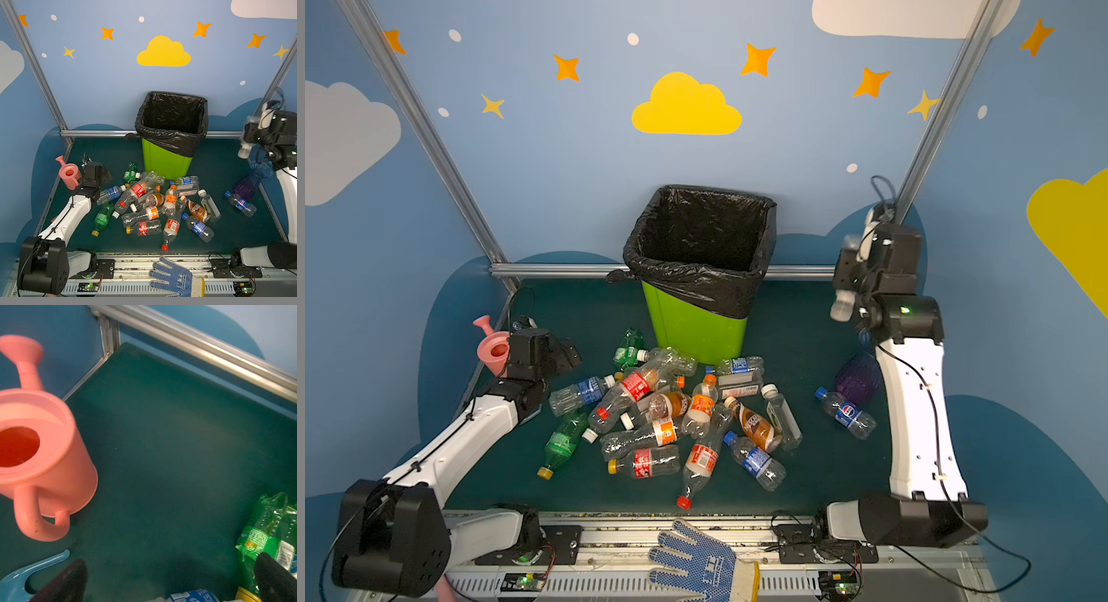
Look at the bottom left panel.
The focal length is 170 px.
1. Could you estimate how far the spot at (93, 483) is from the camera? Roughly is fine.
roughly 0.25 metres
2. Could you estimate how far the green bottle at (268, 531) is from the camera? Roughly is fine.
roughly 0.21 metres
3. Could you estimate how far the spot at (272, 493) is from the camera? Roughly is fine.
roughly 0.28 metres
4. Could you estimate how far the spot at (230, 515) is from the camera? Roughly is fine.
roughly 0.25 metres
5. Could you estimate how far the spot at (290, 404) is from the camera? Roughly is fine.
roughly 0.35 metres
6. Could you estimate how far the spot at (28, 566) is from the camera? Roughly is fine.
roughly 0.20 metres
